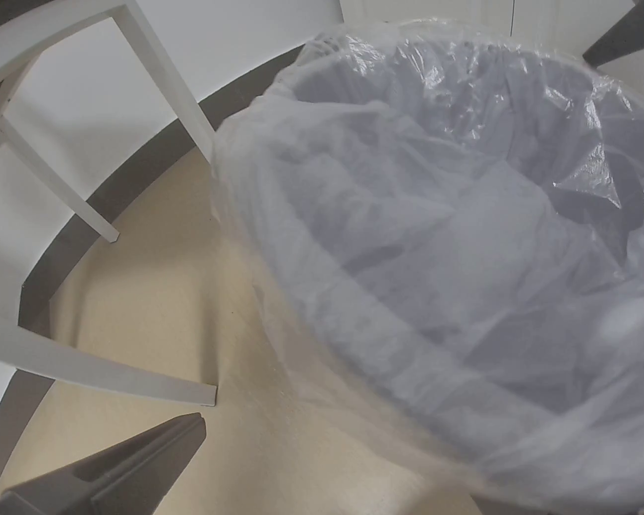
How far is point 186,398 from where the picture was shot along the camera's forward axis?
22.3 centimetres

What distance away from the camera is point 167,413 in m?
0.272

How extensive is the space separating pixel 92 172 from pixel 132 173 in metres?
0.103

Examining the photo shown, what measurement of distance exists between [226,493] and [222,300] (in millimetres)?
254

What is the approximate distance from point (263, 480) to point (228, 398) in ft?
0.343

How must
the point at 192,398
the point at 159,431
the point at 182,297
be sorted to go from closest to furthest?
the point at 159,431
the point at 192,398
the point at 182,297

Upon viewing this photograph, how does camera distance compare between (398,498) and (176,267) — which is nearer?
(398,498)

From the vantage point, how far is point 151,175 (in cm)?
60.0

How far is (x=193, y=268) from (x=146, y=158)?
40.7 cm

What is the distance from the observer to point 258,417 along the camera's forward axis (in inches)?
9.82

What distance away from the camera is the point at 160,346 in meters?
0.332

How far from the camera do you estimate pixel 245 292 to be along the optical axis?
0.348 metres

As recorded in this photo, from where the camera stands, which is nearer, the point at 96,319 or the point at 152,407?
the point at 152,407

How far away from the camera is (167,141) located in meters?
0.589

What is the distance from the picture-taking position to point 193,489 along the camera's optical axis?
0.209 m

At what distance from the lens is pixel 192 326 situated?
338 millimetres

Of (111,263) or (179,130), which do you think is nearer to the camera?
(111,263)

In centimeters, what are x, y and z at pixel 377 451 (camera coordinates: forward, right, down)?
(20.4, 5.6, 18.9)

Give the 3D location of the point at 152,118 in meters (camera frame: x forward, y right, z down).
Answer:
(0.537, -0.417, -0.361)

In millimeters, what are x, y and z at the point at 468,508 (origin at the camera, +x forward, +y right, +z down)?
(152, 145, 234)

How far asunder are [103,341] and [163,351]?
175 mm

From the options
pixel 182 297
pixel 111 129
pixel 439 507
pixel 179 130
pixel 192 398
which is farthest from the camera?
pixel 179 130

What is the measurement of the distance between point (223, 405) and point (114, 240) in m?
0.510
